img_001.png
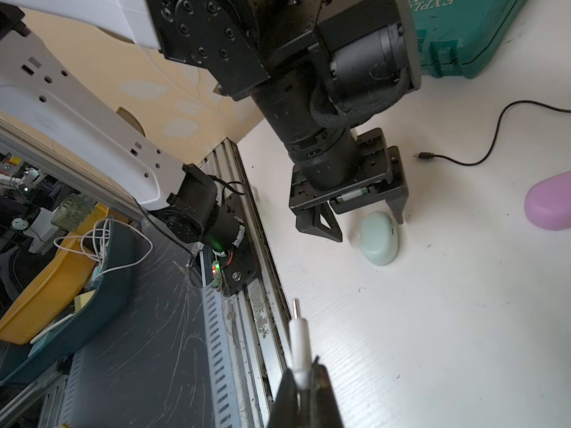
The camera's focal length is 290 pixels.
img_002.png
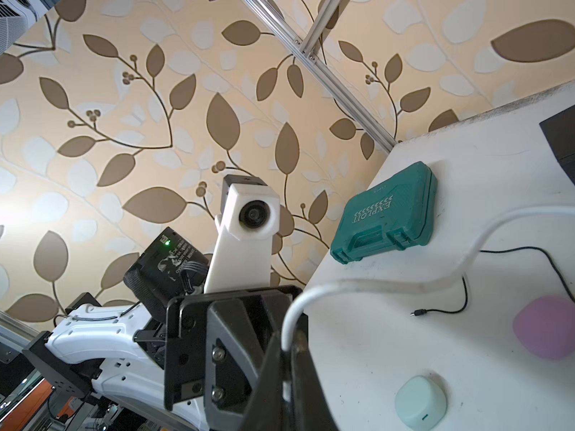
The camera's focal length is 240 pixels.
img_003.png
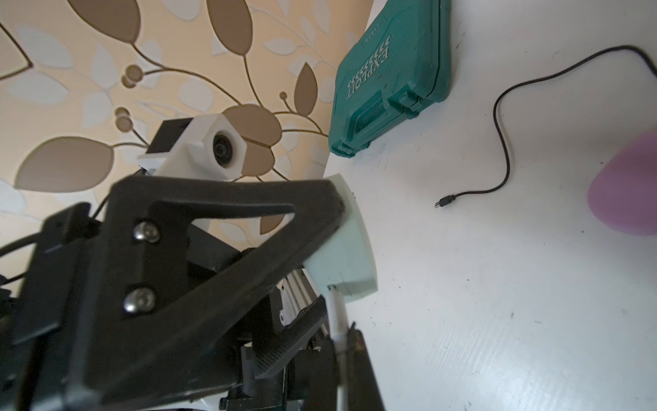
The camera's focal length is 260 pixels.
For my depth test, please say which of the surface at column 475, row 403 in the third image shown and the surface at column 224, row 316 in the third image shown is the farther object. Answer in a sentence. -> The surface at column 475, row 403 in the third image shown lies farther out.
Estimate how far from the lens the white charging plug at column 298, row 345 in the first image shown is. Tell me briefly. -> Estimated at 9.3 cm.
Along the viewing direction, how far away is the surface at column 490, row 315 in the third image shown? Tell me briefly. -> 21.4 cm, roughly.
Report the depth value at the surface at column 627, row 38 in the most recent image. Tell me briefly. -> Roughly 16.9 cm from the viewpoint.
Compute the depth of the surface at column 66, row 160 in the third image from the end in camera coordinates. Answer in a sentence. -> The surface at column 66, row 160 in the third image from the end sits about 64.3 cm away.
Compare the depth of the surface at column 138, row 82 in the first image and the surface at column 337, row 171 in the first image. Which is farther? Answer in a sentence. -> The surface at column 138, row 82 in the first image is further away.
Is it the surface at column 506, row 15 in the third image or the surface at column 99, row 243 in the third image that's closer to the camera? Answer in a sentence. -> It looks like the surface at column 99, row 243 in the third image is nearer.
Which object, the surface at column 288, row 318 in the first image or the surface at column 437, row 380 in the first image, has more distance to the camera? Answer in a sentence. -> The surface at column 288, row 318 in the first image sits farther back.
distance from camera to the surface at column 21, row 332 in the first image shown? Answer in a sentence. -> The surface at column 21, row 332 in the first image shown sits about 65.3 cm away.
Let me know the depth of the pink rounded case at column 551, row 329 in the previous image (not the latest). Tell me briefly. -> Around 24.0 cm.
